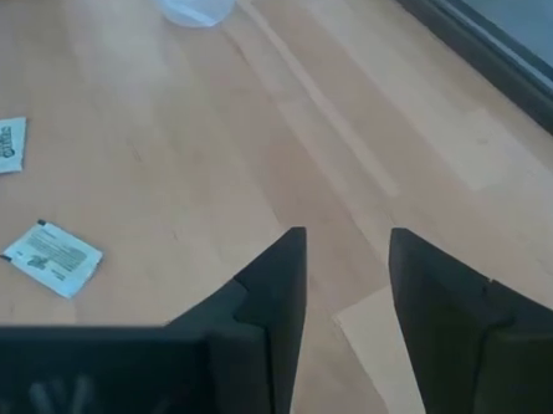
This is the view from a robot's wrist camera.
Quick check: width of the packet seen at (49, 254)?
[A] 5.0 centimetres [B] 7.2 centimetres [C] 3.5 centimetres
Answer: [C] 3.5 centimetres
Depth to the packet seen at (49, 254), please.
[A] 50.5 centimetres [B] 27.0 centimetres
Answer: [B] 27.0 centimetres
